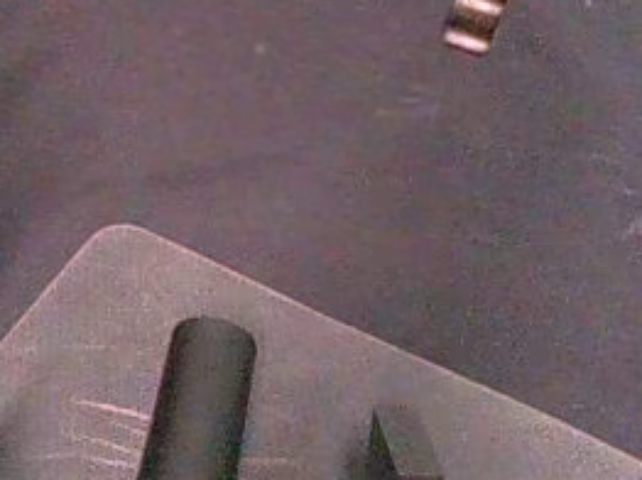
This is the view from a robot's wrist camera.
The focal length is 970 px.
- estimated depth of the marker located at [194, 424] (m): 0.193
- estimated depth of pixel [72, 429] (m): 0.207
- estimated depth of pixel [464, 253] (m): 0.255
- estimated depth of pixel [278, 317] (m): 0.234
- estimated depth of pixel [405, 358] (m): 0.232
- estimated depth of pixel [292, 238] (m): 0.250
